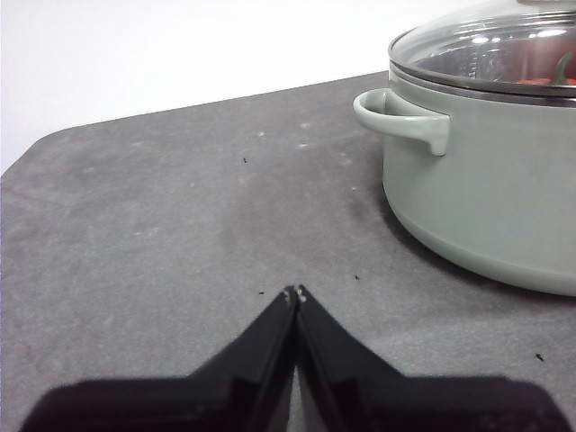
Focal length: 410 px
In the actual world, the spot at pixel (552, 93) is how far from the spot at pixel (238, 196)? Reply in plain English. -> Going straight from the spot at pixel (552, 93) to the spot at pixel (238, 196) covers 30.8cm.
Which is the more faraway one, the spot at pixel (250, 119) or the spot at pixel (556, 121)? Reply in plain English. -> Between the spot at pixel (556, 121) and the spot at pixel (250, 119), the one that lies farther from the camera is the spot at pixel (250, 119).
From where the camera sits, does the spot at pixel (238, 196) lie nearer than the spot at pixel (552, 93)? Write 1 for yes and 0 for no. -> 0
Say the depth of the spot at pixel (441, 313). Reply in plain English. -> The range from the camera to the spot at pixel (441, 313) is 26.9cm.
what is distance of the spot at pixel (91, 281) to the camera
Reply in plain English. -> Looking through the camera, the spot at pixel (91, 281) is about 34.7cm away.
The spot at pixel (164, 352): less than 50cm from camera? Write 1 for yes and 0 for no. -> 1
